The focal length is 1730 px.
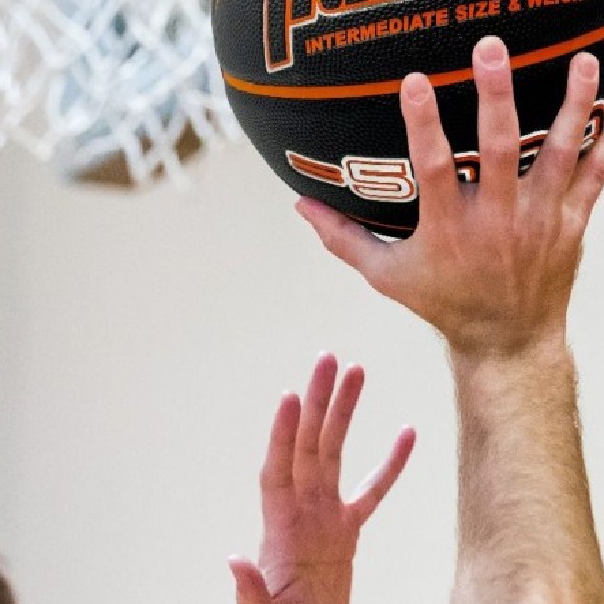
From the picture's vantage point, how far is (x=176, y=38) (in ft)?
11.8

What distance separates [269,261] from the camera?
15.3 ft

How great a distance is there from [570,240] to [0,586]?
0.47 metres

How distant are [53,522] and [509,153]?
4319mm

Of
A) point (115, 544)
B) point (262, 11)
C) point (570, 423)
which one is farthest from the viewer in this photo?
point (115, 544)

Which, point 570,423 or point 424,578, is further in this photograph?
point 424,578

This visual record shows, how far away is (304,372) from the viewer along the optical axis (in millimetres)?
4471

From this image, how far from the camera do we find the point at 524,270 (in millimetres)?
1173

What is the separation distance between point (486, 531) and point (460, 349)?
134 mm

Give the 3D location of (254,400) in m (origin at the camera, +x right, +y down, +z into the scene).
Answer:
(-0.13, 0.26, 4.63)

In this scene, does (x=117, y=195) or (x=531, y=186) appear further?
(x=117, y=195)

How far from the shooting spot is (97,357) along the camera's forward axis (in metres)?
5.28

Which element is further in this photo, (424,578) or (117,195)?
(117,195)

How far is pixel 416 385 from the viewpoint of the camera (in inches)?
162

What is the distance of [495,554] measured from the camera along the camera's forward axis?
1.11m

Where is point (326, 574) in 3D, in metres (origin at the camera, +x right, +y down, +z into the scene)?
(0.02, 0.24, 1.53)

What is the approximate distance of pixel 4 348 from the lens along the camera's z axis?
5634mm

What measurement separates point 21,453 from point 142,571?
32.1 inches

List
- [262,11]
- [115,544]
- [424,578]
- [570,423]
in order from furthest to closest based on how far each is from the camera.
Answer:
[115,544]
[424,578]
[262,11]
[570,423]

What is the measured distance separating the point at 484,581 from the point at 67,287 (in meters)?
4.47

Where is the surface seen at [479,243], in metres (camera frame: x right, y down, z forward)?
(0.12, -0.04, 1.17)

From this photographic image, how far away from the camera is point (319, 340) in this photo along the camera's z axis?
443 centimetres

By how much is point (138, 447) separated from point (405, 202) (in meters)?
3.74
